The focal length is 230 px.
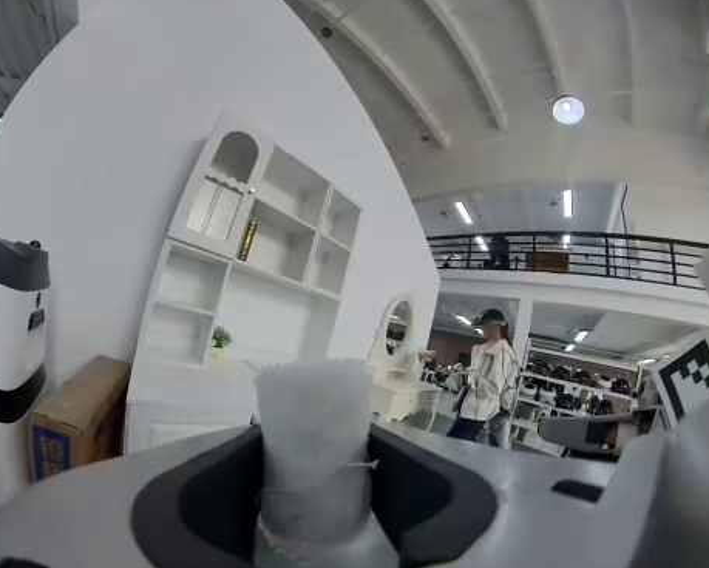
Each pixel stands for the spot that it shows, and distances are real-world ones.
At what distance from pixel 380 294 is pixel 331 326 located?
33.36 inches

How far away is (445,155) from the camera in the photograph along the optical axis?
537.7 cm

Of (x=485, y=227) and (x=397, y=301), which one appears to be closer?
(x=397, y=301)

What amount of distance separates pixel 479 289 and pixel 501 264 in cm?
75.8

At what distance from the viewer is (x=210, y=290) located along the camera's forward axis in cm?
98.5

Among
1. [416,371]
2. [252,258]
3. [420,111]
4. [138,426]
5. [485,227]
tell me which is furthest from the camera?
[485,227]

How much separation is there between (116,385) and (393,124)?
19.932 feet

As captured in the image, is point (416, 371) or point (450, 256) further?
point (450, 256)

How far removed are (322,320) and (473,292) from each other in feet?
12.923

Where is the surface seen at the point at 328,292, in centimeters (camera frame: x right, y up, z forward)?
(-15.0, -4.8, 134.4)

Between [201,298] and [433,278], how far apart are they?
2628 mm

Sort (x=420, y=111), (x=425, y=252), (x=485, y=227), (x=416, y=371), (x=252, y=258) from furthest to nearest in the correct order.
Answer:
(x=485, y=227)
(x=420, y=111)
(x=425, y=252)
(x=416, y=371)
(x=252, y=258)

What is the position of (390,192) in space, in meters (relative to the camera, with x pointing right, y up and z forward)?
(0.348, 0.872, 2.201)

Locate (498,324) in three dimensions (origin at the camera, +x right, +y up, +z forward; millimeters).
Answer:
(1198, -309, 1819)

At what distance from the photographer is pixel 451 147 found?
210.06 inches

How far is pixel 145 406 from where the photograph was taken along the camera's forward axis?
0.415m

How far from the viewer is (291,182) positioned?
4.526 feet

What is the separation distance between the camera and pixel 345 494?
74 mm

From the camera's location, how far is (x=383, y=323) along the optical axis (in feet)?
7.123

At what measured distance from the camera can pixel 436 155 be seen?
217.84 inches

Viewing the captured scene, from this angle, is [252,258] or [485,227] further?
[485,227]

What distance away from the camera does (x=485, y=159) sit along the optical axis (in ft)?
15.573

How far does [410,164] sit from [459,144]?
1.330 m
